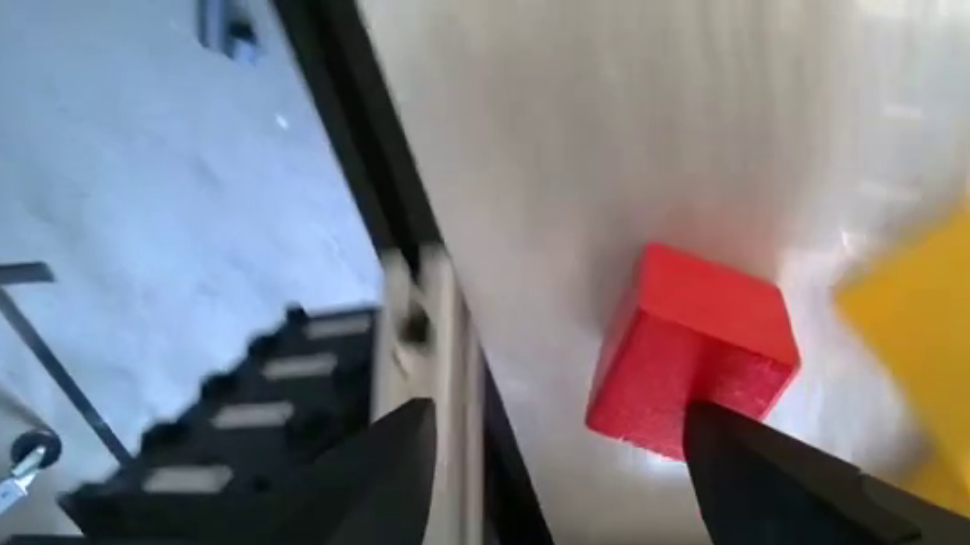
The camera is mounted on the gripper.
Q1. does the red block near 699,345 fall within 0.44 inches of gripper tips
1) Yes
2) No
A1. 2) No

